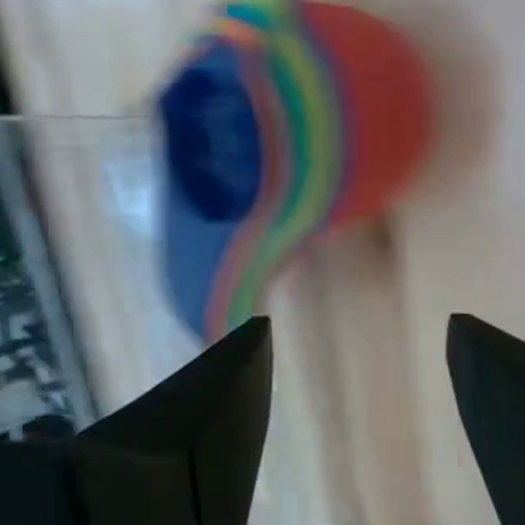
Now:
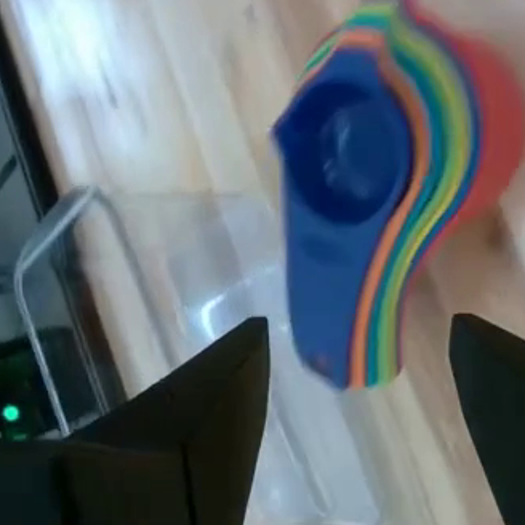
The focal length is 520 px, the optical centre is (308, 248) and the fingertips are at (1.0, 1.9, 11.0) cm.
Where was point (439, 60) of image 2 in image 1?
[313, 70]
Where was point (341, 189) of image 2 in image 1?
[211, 178]
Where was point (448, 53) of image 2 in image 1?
[324, 58]
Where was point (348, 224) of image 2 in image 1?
[207, 218]
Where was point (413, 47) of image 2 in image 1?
[285, 49]
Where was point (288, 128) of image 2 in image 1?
[167, 104]
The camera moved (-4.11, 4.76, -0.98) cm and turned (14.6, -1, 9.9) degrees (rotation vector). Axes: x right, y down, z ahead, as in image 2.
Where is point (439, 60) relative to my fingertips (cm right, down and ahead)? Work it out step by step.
Same point in image 1: (313, 70)
Lens distortion: small
Corrected for the turn = (313, 70) rotated by (-14.6, 1, -9.9) degrees = (304, 209)
Parallax in y = 209 - 60 = 149 px
Pixels from centre = 209 - 248 = -39 px
Depth = (focal length * move down - pixels from centre * move ahead) / parallax = (520 * 4.76 - (-39) * (-0.98)) / 149 = (2475.2 - 38.22) / 149 = 2436.98 / 149 = 16.4 cm
Right of the camera = (x - centre x) * depth / focal length = (439 - 308) * 16.4 / 520 = 4.1 cm
Down from the camera = (y - centre y) * depth / focal length = (60 - 248) * 16.4 / 520 = -5.9 cm
Offset = (right, down, depth) - fingertips = (4.1, -5.9, 16.4) - (1.0, 1.9, 11.0) = (3.1, -7.8, 5.4) cm
If I closed now, would that point be between the fingertips? no
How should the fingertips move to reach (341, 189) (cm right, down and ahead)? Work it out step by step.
Same point in image 1: (211, 178)
Lens distortion: small
Corrected for the turn = (211, 178) rotated by (-14.6, 1, -9.9) degrees = (221, 328)
Parallax in y = 328 - 189 = 139 px
Pixels from centre = 328 - 248 = 80 px
Depth = (focal length * move down - pixels from centre * move ahead) / parallax = (520 * 4.76 - 80 * (-0.98)) / 139 = (2475.2 - (-78.4)) / 139 = 2553.6 / 139 = 18.4 cm
Right of the camera = (x - centre x) * depth / focal length = (341 - 308) * 18.4 / 520 = 1.2 cm
Down from the camera = (y - centre y) * depth / focal length = (189 - 248) * 18.4 / 520 = -2.1 cm
Offset = (right, down, depth) - fingertips = (1.2, -2.1, 18.4) - (1.0, 1.9, 11.0) = (0.2, -4.0, 7.4) cm
If I closed now, would that point be between the fingertips? no
